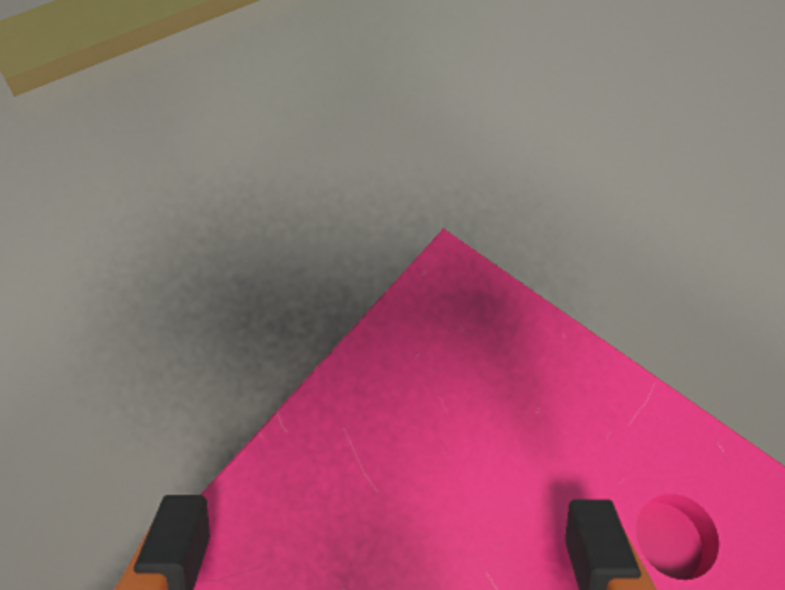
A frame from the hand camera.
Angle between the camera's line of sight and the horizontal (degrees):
63
